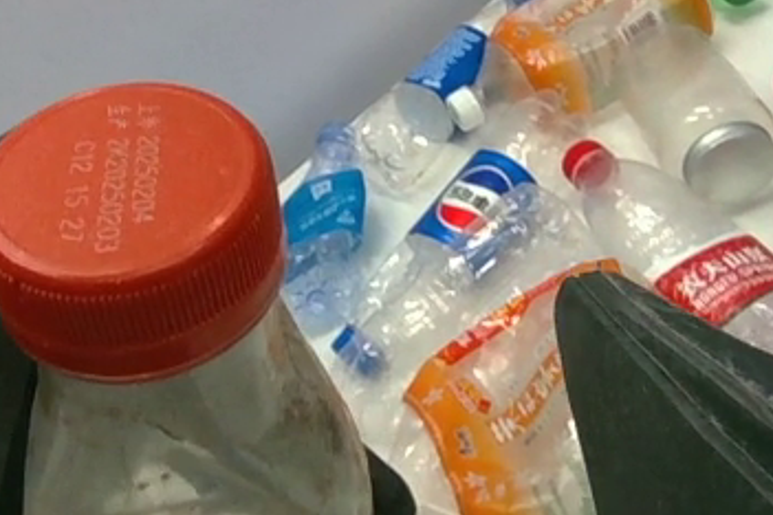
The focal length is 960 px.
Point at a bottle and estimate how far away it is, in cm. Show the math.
Location: (199, 485)
Endpoints: (32, 427), (327, 374)
Apparent span = sqrt((327 - 32)**2 + (427 - 374)**2) = 300 px
Real span ~ 4.3 cm
Depth = focal length * real span / apparent span = 960 * 4.3 / 300 = 13.8 cm
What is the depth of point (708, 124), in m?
0.569
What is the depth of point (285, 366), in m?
0.134
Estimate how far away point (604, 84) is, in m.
0.679
